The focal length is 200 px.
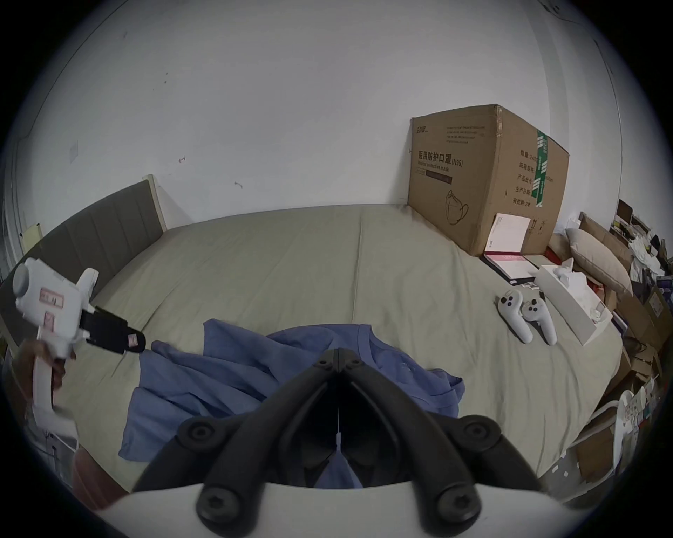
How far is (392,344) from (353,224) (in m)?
0.55

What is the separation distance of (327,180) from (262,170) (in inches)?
13.53

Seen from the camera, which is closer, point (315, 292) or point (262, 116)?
point (315, 292)

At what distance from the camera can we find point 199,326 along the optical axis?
33.8 centimetres

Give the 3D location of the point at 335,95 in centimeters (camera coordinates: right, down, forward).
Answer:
(-0.4, -84.2, 72.2)

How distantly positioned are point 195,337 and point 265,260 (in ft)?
0.97

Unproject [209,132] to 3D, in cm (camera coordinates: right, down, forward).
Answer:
(-65.7, -71.4, 73.4)

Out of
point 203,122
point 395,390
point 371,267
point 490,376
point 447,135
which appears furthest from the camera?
point 203,122

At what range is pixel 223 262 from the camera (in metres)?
0.55

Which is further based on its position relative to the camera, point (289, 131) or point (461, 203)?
point (289, 131)

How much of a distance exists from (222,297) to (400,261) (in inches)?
18.36

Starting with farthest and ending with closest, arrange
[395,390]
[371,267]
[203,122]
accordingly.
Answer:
[203,122] > [371,267] > [395,390]

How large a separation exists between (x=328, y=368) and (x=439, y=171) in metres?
0.87

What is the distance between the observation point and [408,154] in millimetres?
914

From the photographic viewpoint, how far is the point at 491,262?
0.51 m

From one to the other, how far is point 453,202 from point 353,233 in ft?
1.31

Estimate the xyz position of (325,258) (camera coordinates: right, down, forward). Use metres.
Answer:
(-0.029, -0.031, 0.550)

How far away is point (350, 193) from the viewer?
3.329ft

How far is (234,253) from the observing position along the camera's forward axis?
1.957ft

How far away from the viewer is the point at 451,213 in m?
0.66

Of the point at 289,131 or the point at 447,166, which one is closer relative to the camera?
the point at 447,166

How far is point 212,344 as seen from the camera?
28.9cm

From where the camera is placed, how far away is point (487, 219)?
0.49 m
